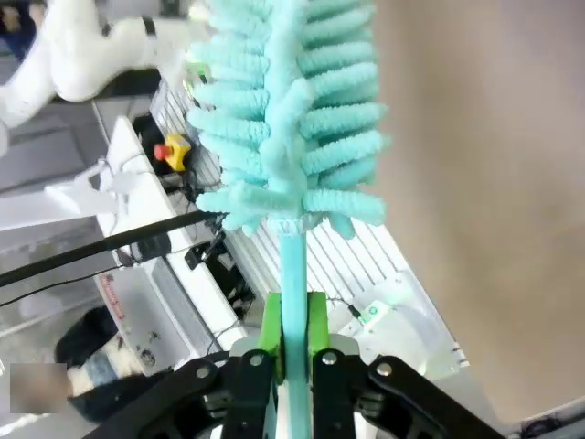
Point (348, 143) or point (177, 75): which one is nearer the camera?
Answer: point (348, 143)
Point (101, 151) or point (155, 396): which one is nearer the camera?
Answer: point (155, 396)
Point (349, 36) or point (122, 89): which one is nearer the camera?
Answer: point (349, 36)
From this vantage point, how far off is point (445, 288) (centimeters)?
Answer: approximately 40 cm
